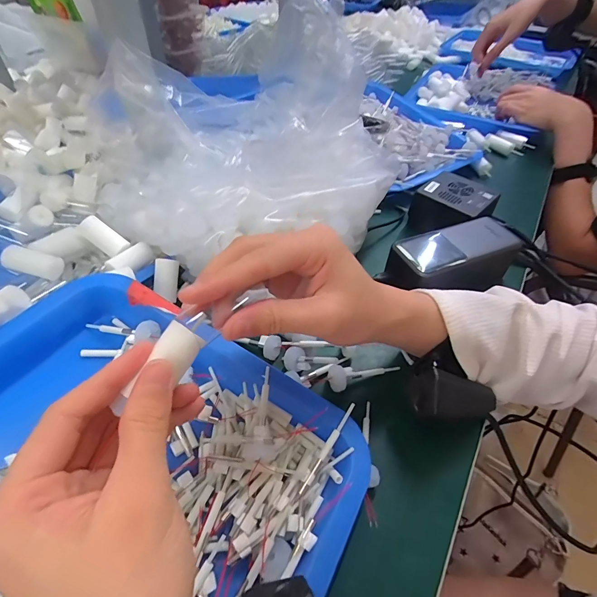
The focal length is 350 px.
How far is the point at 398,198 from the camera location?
46.5 cm

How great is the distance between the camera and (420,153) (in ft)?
1.690

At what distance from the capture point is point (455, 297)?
246 mm

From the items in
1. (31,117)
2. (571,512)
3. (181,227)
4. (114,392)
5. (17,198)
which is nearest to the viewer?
(114,392)

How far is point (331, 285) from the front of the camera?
0.198m

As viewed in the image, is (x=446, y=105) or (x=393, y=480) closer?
(x=393, y=480)

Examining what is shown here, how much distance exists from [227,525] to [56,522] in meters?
0.122

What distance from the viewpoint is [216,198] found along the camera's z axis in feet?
1.019

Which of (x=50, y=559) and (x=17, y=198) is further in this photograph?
(x=17, y=198)

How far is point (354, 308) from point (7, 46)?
92.2cm

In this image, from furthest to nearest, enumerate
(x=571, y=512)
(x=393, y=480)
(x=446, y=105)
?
(x=571, y=512) > (x=446, y=105) > (x=393, y=480)

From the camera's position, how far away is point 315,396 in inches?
9.76

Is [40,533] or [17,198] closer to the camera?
[40,533]

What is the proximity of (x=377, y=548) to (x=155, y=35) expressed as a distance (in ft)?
2.901

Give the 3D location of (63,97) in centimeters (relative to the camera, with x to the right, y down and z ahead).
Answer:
(-36.3, -31.1, 54.1)

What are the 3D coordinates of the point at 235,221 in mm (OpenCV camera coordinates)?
(-56, -68, 309)

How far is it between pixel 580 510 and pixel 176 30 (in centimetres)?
136.9

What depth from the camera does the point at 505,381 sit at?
257mm

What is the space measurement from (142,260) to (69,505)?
0.241m

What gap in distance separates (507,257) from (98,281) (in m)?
0.383

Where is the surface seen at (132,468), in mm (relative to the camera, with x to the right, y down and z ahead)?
(-62, 64, 132)

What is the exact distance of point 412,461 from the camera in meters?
0.259

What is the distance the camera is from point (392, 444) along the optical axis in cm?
26.6
